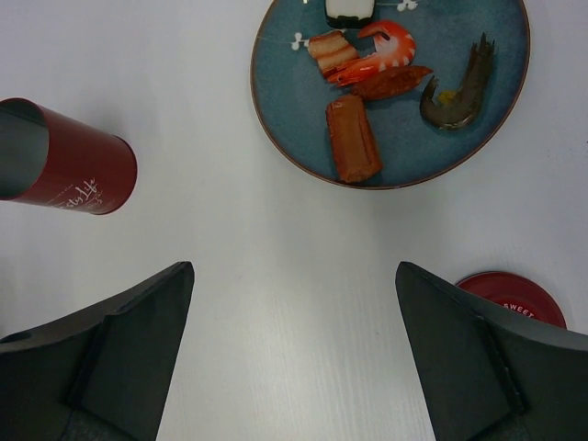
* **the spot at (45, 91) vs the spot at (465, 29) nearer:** the spot at (465, 29)
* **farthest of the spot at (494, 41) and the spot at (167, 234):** the spot at (167, 234)
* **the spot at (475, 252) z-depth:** 0.278 meters
